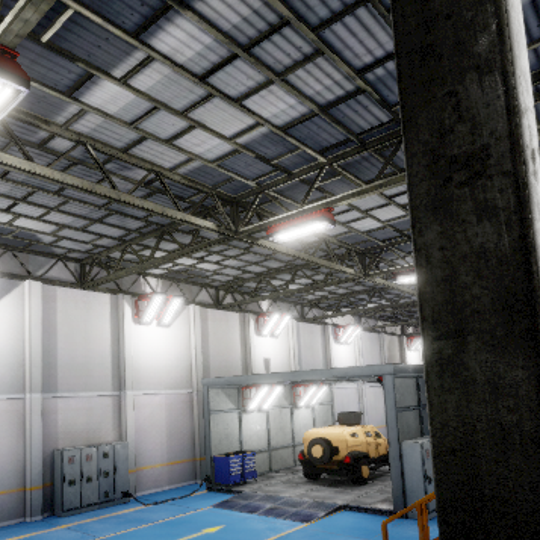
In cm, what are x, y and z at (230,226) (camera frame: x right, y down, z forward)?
(-112, -110, 1331)

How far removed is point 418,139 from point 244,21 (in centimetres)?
628

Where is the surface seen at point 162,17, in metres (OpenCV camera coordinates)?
(-1.59, -3.53, 7.39)

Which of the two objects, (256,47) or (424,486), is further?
(424,486)

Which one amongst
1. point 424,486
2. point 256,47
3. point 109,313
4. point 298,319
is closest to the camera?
point 256,47

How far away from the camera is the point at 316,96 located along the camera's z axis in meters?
9.68

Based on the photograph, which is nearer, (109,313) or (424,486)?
(424,486)

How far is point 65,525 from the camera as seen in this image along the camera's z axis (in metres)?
13.2

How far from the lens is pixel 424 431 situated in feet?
53.0

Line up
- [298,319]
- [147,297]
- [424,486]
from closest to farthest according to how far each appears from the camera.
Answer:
[424,486] → [147,297] → [298,319]

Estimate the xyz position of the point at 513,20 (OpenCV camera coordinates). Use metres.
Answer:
(0.95, -0.97, 2.28)

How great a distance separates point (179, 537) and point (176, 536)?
7.2 inches

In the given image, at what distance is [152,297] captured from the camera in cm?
1906

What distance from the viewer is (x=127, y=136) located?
402 inches

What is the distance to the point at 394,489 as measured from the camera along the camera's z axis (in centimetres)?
1414

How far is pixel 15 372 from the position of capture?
14730mm

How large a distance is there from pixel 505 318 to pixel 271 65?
7669 millimetres

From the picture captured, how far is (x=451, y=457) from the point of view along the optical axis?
6.36ft

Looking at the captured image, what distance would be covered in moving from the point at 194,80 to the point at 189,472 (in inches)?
651

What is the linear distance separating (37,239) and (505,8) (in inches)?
621

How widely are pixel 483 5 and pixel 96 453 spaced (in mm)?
16916

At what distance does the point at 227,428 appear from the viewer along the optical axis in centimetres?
1959
